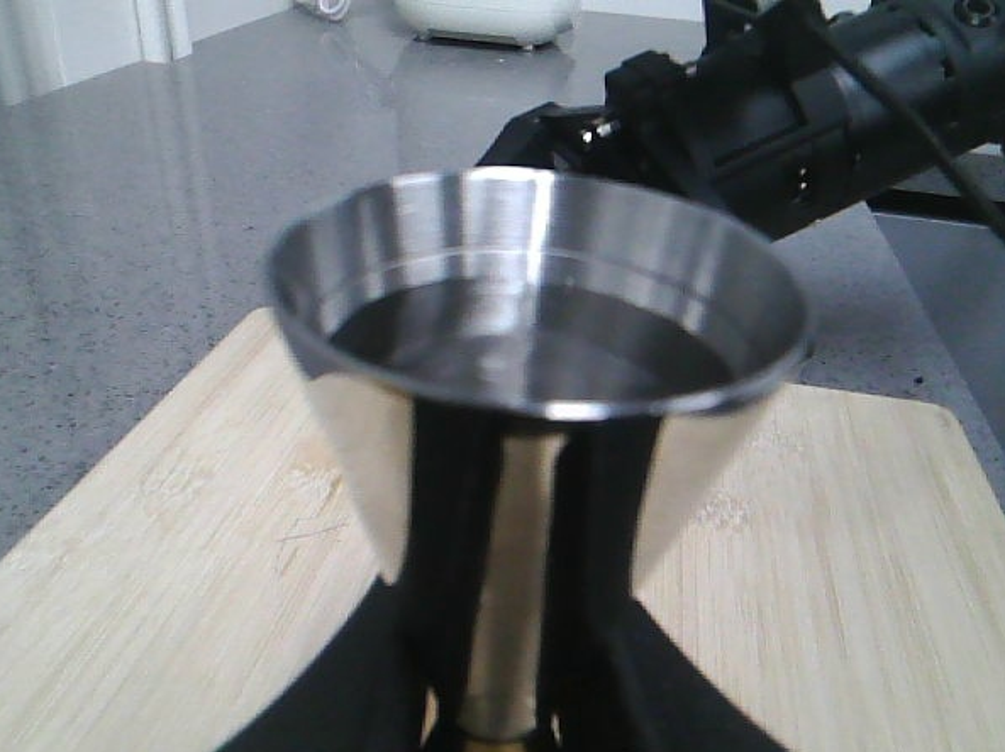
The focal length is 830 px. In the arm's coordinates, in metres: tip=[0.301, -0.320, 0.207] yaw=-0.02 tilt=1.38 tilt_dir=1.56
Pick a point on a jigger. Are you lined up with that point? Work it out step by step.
Jigger: pixel (539, 354)
Spot straight below the gripper: (498, 609)
Gap right in the image ≈ 0.004 m
Gap up in the image ≈ 0.000 m
Image right, in the arm's axes = (cos(yaw), sin(yaw)) = (cos(-0.02), sin(-0.02)) = (1.000, -0.020)
Image up, in the arm's axes = (-sin(yaw), cos(yaw)) = (0.020, 1.000)
Move = gap right * image right + gap up * image up = 0.004 * (1.000, -0.020) + 0.000 * (0.020, 1.000) = (0.004, 0.000) m
New position = tip + move = (0.301, -0.320) + (0.004, 0.000) = (0.305, -0.320) m
Distance to move = sqrt(0.004^2 + 0.000^2) = 0.004 m
Lined up (within 0.02 m)? 0.004 < 0.02, so yes
